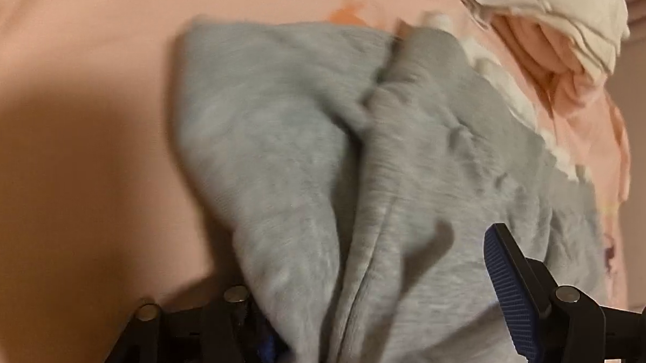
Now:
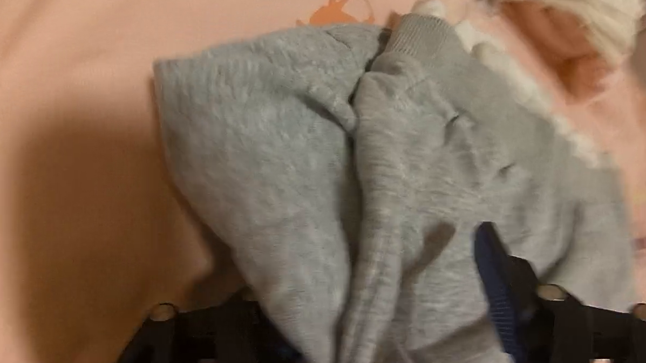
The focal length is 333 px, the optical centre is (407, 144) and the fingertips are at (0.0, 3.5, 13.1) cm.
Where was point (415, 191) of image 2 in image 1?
[429, 193]
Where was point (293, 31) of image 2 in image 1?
[312, 27]
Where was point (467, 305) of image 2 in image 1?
[466, 306]
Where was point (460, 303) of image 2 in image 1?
[460, 305]
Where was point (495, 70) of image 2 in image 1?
[494, 85]
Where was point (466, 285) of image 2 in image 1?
[465, 288]
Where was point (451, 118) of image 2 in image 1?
[455, 129]
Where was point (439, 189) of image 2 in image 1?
[451, 193]
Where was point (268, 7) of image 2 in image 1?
[288, 5]
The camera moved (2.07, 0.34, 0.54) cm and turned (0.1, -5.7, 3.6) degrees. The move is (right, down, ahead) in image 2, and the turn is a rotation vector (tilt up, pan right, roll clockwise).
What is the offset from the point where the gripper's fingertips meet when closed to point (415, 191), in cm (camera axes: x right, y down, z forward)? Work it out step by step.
In image 1: (429, 193)
Lens distortion: small
With the camera's turn undone = (429, 193) rotated by (-0.1, 5.7, -3.6) degrees = (466, 192)
Shift in x = 466 − 415 = 51 px
Pixels from centre = 466 − 407 = 59 px
Depth = (focal length × move right − pixels from centre × move ahead) ÷ shift = (333 × 2.07 − 59 × 0.54) ÷ 51 = (689.31 − 31.86) ÷ 51 = 657.45 ÷ 51 = 12.9 cm
Right of the camera = (x − centre x) × depth ÷ focal length = (415 − 407) × 12.9 ÷ 333 = 0.3 cm
Down from the camera = (y − centre y) × depth ÷ focal length = (191 − 144) × 12.9 ÷ 333 = 1.8 cm
From the fingertips = (right, down, depth) − fingertips = (0.3, 1.8, 12.9) − (0.0, 3.5, 13.1) = (0.3, -1.7, -0.2) cm
Between the fingers? maybe
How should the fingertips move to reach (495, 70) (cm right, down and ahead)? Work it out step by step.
In image 1: (494, 85)
Lens distortion: small
With the camera's turn undone = (494, 85) rotated by (-0.1, 5.7, -3.6) degrees = (526, 77)
Shift in x = 526 − 495 = 31 px
Pixels from centre = 526 − 407 = 119 px
Depth = (focal length × move right − pixels from centre × move ahead) ÷ shift = (333 × 2.07 − 119 × 0.54) ÷ 31 = (689.31 − 64.26) ÷ 31 = 625.05 ÷ 31 = 20.2 cm
Right of the camera ≈ 5.6 cm
Down from the camera ≈ -4.7 cm
From the fingertips = (right, down, depth) − fingertips = (5.6, -4.7, 20.2) − (0.0, 3.5, 13.1) = (5.6, -8.2, 7.1) cm
Between the fingers? no
